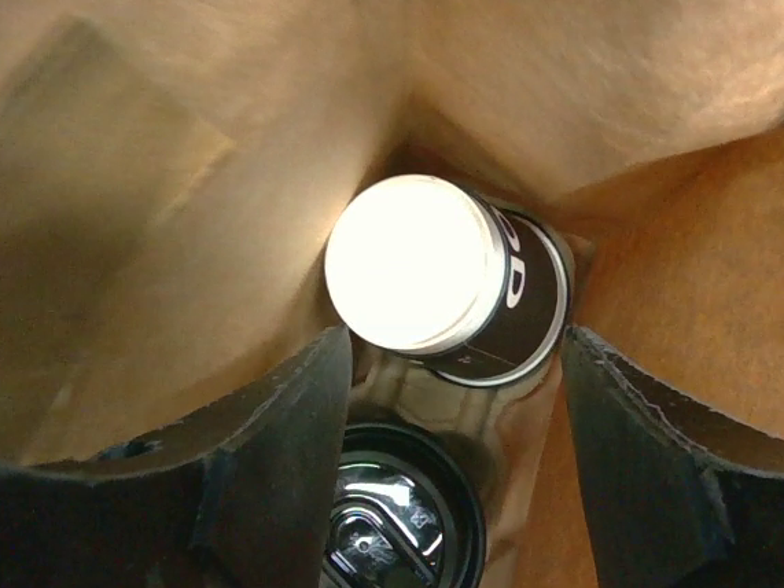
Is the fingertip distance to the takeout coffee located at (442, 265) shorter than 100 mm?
yes

